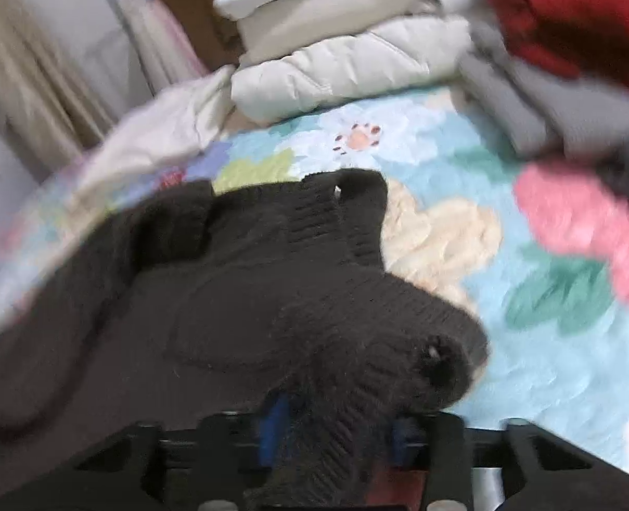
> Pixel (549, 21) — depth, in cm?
Estimated at 20.7 cm.
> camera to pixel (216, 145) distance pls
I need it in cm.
I'd estimate 44.2 cm.
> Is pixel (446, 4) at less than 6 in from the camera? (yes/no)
no
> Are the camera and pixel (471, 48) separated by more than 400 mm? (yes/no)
no
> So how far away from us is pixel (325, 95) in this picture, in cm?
The camera is 39.2 cm from pixel (325, 95).
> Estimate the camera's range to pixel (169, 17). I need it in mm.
905 mm, roughly.
